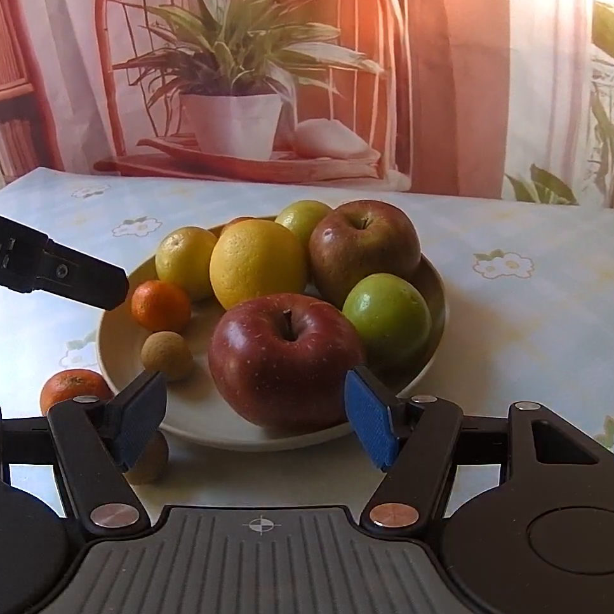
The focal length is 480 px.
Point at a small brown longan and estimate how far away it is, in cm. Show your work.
Position in the image: (167, 357)
Opposite edges: (144, 343), (194, 369)
Size in pixels = √((194 − 144)² + (369 − 343)²) = 56 px
Physical size ≈ 2.9 cm
Distance from the camera = focal length × physical size ÷ size in pixels = 480 × 2.9 ÷ 56 = 24.9 cm
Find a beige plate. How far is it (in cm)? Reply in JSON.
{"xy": [278, 440], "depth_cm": 18.0}
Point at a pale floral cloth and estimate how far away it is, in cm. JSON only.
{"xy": [564, 305], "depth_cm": 25.5}
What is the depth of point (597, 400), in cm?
19.0
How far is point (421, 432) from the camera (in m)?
0.081
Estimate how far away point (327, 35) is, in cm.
46.2
